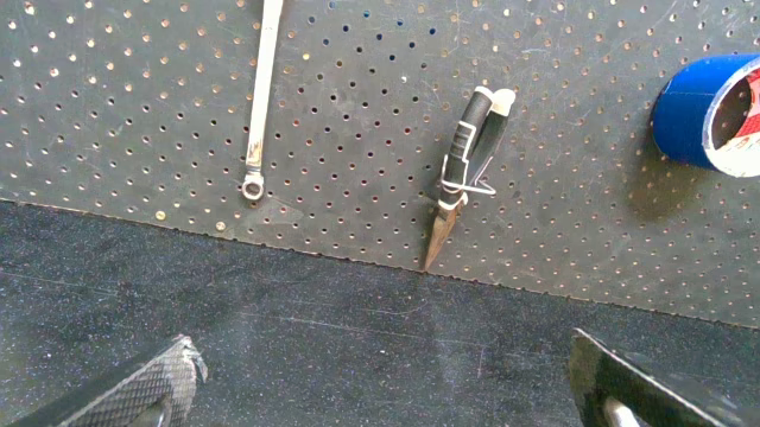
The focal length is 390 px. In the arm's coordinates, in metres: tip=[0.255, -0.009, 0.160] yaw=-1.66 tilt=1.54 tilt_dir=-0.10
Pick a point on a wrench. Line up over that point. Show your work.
Wrench: pixel (259, 95)
Where the gripper would land: below the picture
Offset right in the picture ~ -0.103 m
Offset up in the picture ~ 0.235 m
Picture right, in the arm's axes = (cos(yaw), sin(yaw)) = (cos(-1.66), sin(-1.66)) = (-0.089, -0.996)
Picture up, in the arm's axes = (-sin(yaw), cos(yaw)) = (0.996, -0.089)
Move = offset right * picture right + offset up * picture up = -0.103 * (-0.089, -0.996) + 0.235 * (0.996, -0.089) = (0.243, 0.082) m
New position = tip + move = (0.255, -0.009) + (0.243, 0.082) = (0.498, 0.073) m
Length of the move = sqrt(0.243**2 + 0.082**2) = 0.256 m
Lined up before the move (within 0.02 m)? 0.256 >= 0.02, so no
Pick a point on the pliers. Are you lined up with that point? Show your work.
Pliers: pixel (466, 167)
Where the gripper would land: below the picture
Offset right in the picture ~ 0.069 m
Offset up in the picture ~ 0.224 m
Picture right, in the arm's axes = (cos(yaw), sin(yaw)) = (cos(-1.66), sin(-1.66)) = (-0.089, -0.996)
Picture up, in the arm's axes = (-sin(yaw), cos(yaw)) = (0.996, -0.089)
Move = offset right * picture right + offset up * picture up = 0.069 * (-0.089, -0.996) + 0.224 * (0.996, -0.089) = (0.217, -0.089) m
New position = tip + move = (0.255, -0.009) + (0.217, -0.089) = (0.472, -0.098) m
Length of the move = sqrt(0.217**2 + (-0.089)**2) = 0.235 m
Lined up (within 0.02 m)? 0.235 >= 0.02, so no
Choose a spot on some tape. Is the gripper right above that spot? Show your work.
Tape: pixel (711, 100)
Where the gripper would land: below the picture
Offset right in the picture ~ 0.221 m
Offset up in the picture ~ 0.231 m
Picture right, in the arm's axes = (cos(yaw), sin(yaw)) = (cos(-1.66), sin(-1.66)) = (-0.089, -0.996)
Picture up, in the arm's axes = (-sin(yaw), cos(yaw)) = (0.996, -0.089)
Move = offset right * picture right + offset up * picture up = 0.221 * (-0.089, -0.996) + 0.231 * (0.996, -0.089) = (0.210, -0.241) m
New position = tip + move = (0.255, -0.009) + (0.210, -0.241) = (0.465, -0.250) m
Length of the move = sqrt(0.210**2 + (-0.241)**2) = 0.320 m
Lined up (within 0.02 m)? 0.320 >= 0.02, so no
